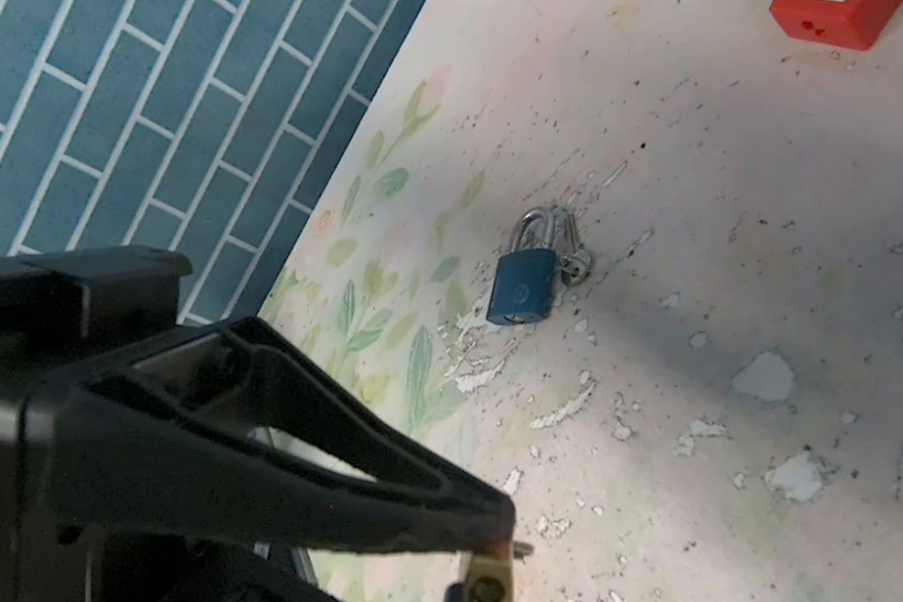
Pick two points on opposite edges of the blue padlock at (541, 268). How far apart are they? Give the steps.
Actual span ~ 6.5 cm
Endpoints: (513, 323), (571, 214)
Span in the image = sqrt((571 - 513)**2 + (323 - 214)**2) = 123 px
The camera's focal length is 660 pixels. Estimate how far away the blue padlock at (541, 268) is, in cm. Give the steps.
Depth = focal length * actual span / span in the image = 660 * 6.5 / 123 = 34.9 cm
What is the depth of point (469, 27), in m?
0.53
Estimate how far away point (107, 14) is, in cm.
57.7
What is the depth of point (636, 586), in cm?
25.1
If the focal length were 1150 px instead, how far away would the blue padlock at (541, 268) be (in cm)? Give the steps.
Depth = focal length * actual span / span in the image = 1150 * 6.5 / 123 = 60.8 cm
